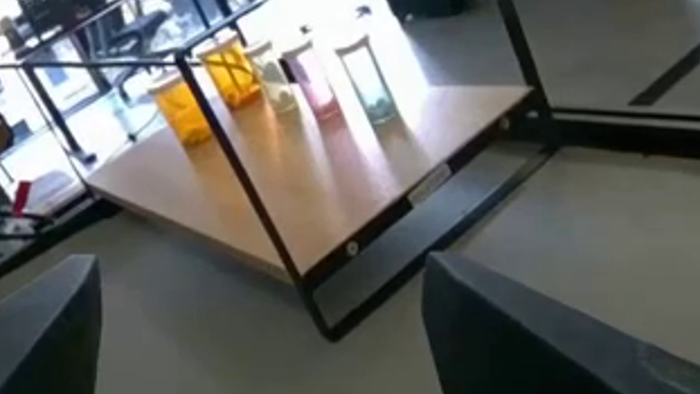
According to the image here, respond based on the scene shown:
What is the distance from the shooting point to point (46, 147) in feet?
11.023

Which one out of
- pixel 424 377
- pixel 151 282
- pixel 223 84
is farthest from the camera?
pixel 223 84

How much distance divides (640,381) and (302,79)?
0.557m

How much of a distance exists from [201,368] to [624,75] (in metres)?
2.111

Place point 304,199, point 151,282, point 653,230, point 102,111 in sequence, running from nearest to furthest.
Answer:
point 653,230 < point 304,199 < point 151,282 < point 102,111

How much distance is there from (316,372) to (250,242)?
0.101m

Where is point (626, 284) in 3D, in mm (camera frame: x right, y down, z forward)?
(131, 42, 384)

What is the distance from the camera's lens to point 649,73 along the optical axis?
88.97 inches

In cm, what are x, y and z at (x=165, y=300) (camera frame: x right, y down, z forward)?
(-14.6, 8.2, 56.5)

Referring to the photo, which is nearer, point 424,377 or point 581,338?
point 581,338

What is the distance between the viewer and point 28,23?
10.711 ft

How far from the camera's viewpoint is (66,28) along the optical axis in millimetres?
3252

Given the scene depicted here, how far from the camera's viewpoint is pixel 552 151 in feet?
1.727

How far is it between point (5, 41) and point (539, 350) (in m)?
3.709

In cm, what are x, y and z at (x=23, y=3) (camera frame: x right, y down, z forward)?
(-156.1, -93.2, 328.4)

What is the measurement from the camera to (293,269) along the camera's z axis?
421 mm

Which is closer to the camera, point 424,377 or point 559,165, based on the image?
point 424,377

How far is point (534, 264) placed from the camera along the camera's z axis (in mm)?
427

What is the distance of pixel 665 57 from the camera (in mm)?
2301

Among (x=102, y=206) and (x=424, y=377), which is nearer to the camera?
(x=424, y=377)

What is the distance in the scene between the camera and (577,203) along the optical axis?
462mm

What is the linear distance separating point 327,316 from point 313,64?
9.40 inches

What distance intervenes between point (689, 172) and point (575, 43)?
2.361 meters
